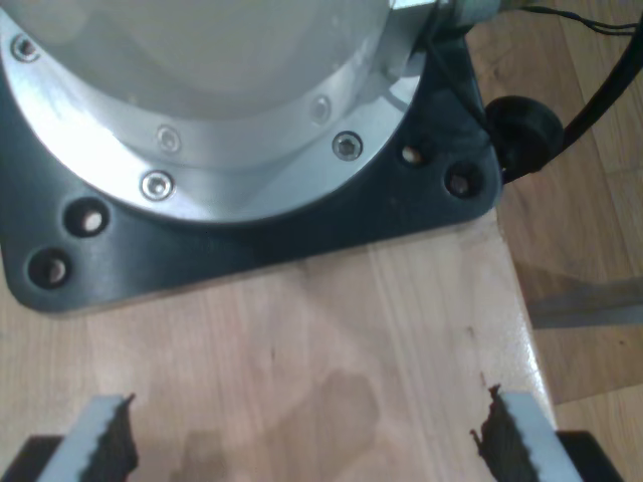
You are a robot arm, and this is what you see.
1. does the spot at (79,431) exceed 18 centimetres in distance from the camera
nope
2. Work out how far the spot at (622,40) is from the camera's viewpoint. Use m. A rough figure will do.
It's roughly 1.10 metres from the lens.
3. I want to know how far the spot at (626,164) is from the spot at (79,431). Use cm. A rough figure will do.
The distance is about 111 centimetres.
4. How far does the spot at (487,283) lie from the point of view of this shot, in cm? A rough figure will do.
19 centimetres from the camera.
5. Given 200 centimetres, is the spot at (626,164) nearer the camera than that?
yep
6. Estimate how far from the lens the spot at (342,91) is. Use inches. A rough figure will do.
Close to 4 inches.
